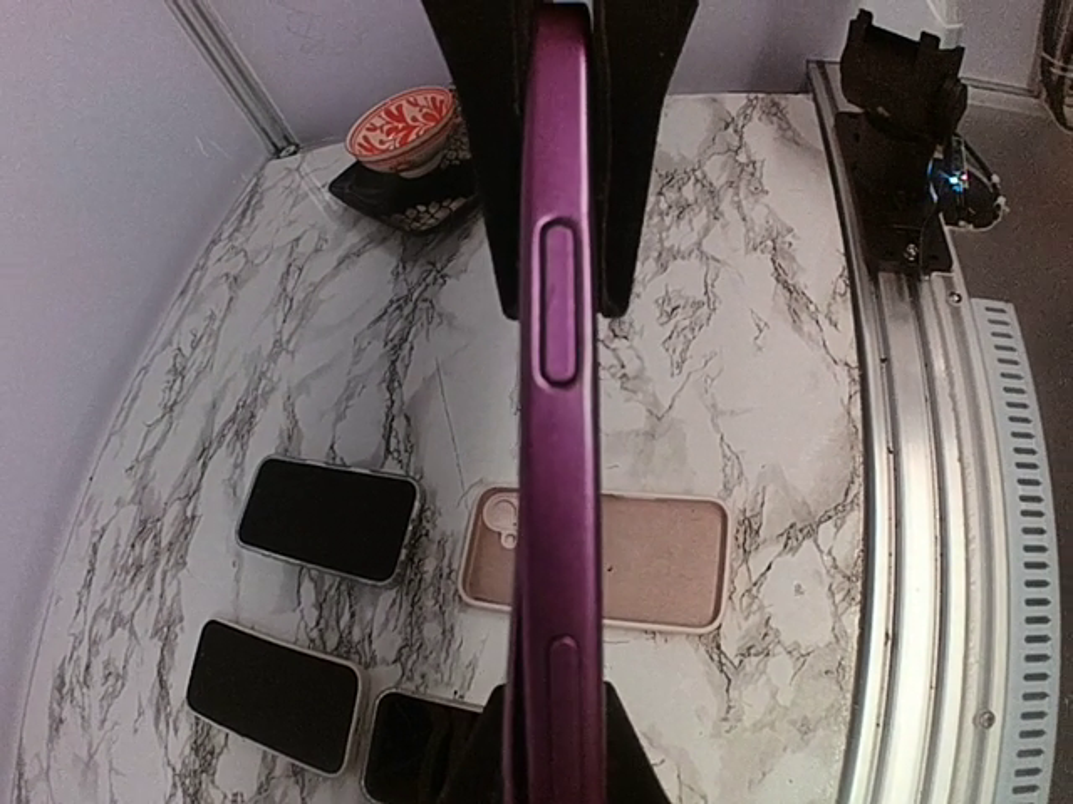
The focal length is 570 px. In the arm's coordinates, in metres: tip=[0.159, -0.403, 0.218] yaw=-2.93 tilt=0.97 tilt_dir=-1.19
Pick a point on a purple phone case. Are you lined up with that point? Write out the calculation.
Purple phone case: at (554, 754)
Spot straight below the gripper: (650, 705)
Error right in the picture ≈ 0.012 m (as if seen from straight overhead; perspective puts the point's pixel left of the landing spot)
Error up in the picture ≈ -0.005 m
Picture right, in the arm's axes = (cos(yaw), sin(yaw)) = (cos(-2.93), sin(-2.93)) = (-0.978, -0.210)
Picture up, in the arm's axes = (-sin(yaw), cos(yaw)) = (0.210, -0.978)
Move = error right × picture right + error up × picture up = 0.012 × (-0.978, -0.210) + (-0.005) × (0.210, -0.978) = (-0.013, 0.002) m
Target = tip + move = (0.159, -0.403) + (-0.013, 0.002) = (0.146, -0.401) m
Length of the move = √((-0.013)² + 0.002²) = 0.013 m
Lined up (within 0.02 m)? 0.013 < 0.02, so yes
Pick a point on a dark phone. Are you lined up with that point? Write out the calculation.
Dark phone: at (289, 699)
Spot straight below the gripper: (650, 705)
Error right in the picture ≈ -0.223 m
Error up in the picture ≈ -0.005 m
Picture right, in the arm's axes = (cos(yaw), sin(yaw)) = (cos(-2.93), sin(-2.93)) = (-0.978, -0.210)
Picture up, in the arm's axes = (-sin(yaw), cos(yaw)) = (0.210, -0.978)
Move = error right × picture right + error up × picture up = -0.223 × (-0.978, -0.210) + (-0.005) × (0.210, -0.978) = (0.217, 0.052) m
Target = tip + move = (0.159, -0.403) + (0.217, 0.052) = (0.376, -0.351) m
Length of the move = √(0.217² + 0.052²) = 0.223 m
Lined up (within 0.02 m)? 0.223 ≥ 0.02, so no
